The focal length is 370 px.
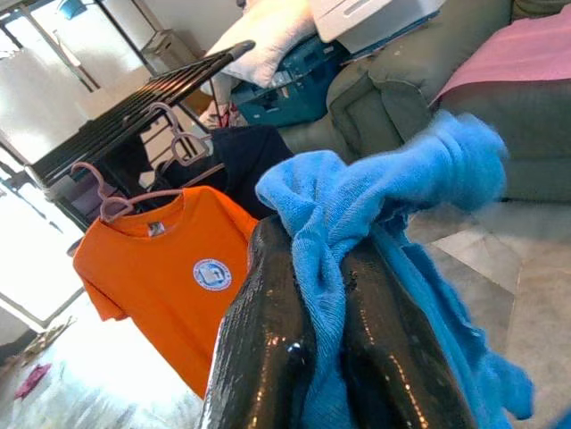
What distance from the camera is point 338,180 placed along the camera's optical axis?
8.3 centimetres

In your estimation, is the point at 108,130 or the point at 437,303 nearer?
the point at 437,303

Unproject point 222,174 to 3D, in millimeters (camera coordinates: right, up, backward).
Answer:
(-125, 73, -689)

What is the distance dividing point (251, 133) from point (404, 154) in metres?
0.603

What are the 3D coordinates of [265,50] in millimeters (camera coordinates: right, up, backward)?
(-78, 565, -1248)

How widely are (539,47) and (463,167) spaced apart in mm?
987

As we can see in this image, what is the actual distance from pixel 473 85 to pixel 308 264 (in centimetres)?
91.9

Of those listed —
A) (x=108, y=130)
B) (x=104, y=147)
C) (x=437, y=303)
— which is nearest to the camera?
(x=437, y=303)

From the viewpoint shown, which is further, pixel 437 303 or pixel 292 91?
pixel 292 91

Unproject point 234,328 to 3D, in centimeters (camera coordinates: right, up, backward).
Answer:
(-0.9, -2.0, -6.3)

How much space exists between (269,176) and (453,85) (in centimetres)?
90.1

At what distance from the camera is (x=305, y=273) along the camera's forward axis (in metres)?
0.065

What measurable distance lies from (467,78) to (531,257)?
0.475 m

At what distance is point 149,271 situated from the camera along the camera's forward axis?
26.42 inches

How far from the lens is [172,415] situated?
113.5 cm

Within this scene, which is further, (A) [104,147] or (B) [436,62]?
(B) [436,62]

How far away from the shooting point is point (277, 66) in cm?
126.9

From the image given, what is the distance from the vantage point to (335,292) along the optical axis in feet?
0.207

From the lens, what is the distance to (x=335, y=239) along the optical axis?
0.074 metres

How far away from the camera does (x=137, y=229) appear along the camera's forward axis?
0.636 meters

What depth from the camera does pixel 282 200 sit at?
83 millimetres

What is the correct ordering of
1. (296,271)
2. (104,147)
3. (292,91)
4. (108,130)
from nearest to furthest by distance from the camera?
1. (296,271)
2. (104,147)
3. (108,130)
4. (292,91)
